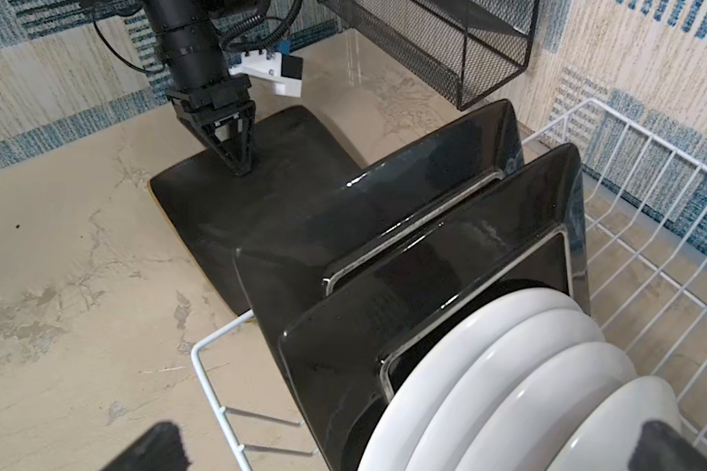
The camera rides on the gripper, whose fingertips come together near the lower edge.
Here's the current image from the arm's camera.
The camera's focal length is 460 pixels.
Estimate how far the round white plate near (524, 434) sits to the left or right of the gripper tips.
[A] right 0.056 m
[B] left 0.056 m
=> [A] right 0.056 m
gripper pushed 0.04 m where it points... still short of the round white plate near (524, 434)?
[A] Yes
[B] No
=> [A] Yes
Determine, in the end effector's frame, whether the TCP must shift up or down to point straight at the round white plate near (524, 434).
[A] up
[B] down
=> [B] down
